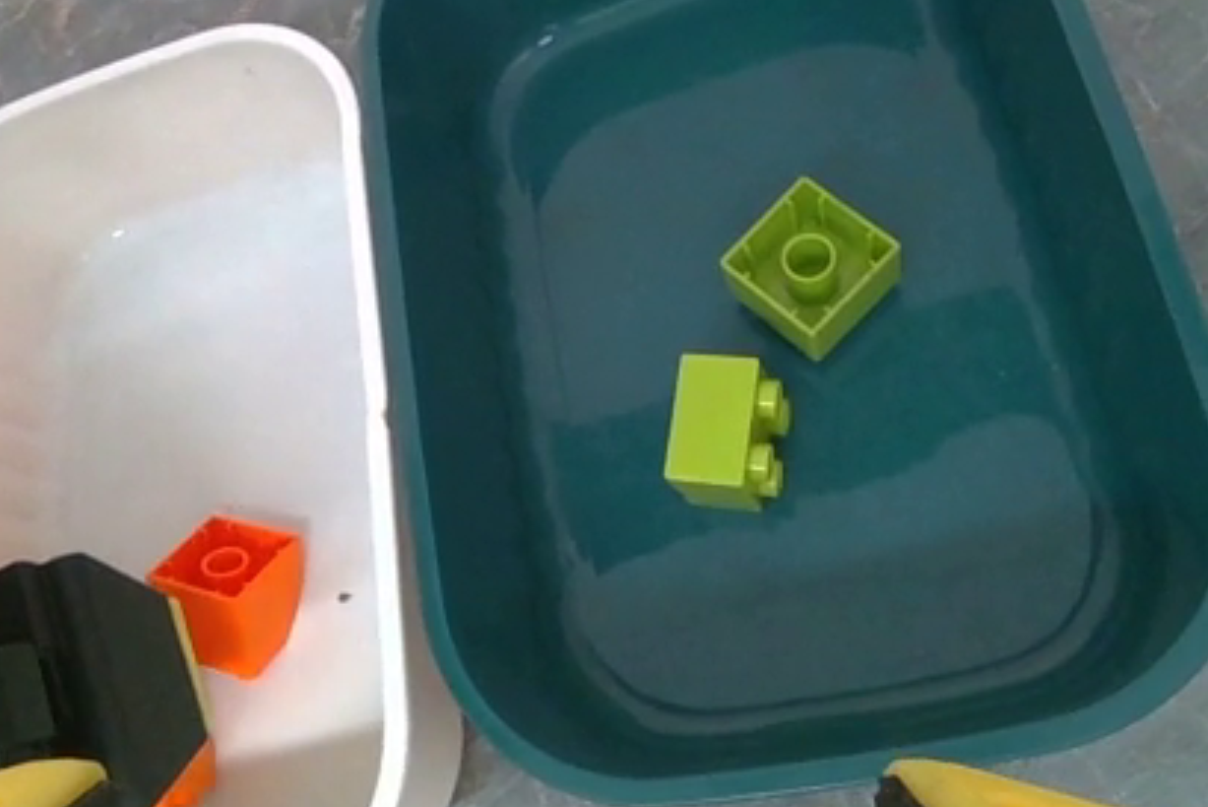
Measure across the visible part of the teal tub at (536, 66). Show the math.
Real size ≈ 16.5 cm
Edge pixels: (399, 432), (1149, 170)
Size in pixels = √((1149 - 399)² + (432 - 170)²) = 794 px
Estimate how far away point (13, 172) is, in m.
0.364
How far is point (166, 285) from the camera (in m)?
0.390
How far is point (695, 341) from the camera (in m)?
0.316
